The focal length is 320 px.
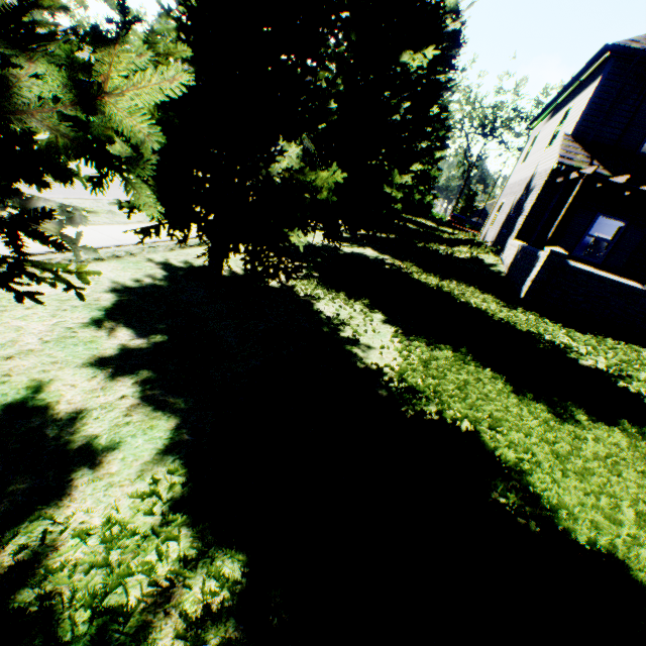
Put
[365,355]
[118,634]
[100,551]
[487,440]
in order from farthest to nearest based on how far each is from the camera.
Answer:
[365,355], [487,440], [100,551], [118,634]

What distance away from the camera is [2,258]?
276cm

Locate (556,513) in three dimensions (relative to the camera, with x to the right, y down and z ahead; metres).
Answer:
(1.91, 1.55, 2.63)

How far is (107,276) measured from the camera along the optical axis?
5.32 m

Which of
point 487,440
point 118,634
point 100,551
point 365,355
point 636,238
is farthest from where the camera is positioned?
point 636,238

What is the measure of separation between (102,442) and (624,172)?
1481 cm

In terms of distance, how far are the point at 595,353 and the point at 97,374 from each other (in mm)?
8368

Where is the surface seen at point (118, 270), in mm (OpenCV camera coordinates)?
(-3560, -923, 5625)

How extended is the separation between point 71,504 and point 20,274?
6.49ft

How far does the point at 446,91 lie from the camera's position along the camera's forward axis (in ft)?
60.0

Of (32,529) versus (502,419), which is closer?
(32,529)

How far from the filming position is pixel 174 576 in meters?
1.95

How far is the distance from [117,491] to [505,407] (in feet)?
13.4

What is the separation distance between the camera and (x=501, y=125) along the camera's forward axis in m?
48.2

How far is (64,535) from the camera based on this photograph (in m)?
2.04

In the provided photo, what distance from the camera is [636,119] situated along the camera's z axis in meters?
10.4

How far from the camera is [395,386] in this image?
407 centimetres

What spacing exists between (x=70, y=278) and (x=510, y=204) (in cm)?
1816

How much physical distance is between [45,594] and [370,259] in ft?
35.3

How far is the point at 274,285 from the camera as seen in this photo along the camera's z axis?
23.5 ft

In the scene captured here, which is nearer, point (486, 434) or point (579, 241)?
point (486, 434)

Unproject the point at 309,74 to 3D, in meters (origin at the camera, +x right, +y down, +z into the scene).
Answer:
(-0.20, -3.70, 4.80)

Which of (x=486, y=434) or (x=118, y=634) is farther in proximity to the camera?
(x=486, y=434)
